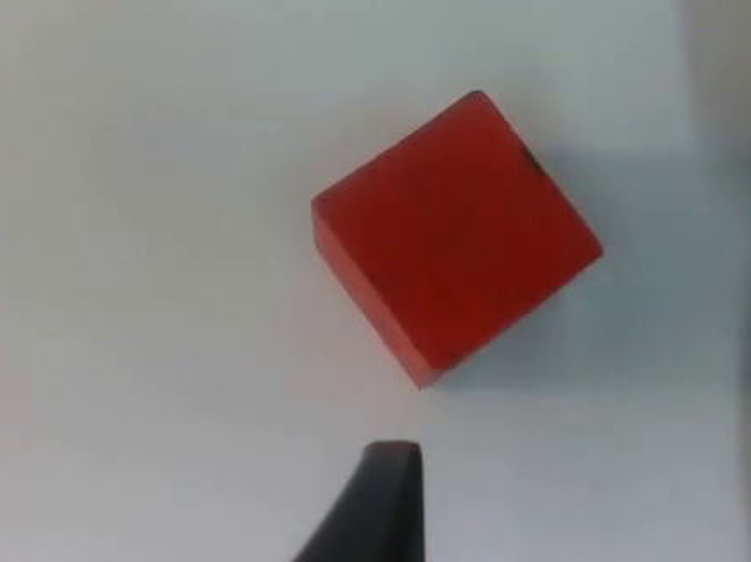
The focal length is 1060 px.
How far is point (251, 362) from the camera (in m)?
0.274
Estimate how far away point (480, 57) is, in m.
0.302
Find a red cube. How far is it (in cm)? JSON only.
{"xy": [451, 233], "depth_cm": 23.8}
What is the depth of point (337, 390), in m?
0.275
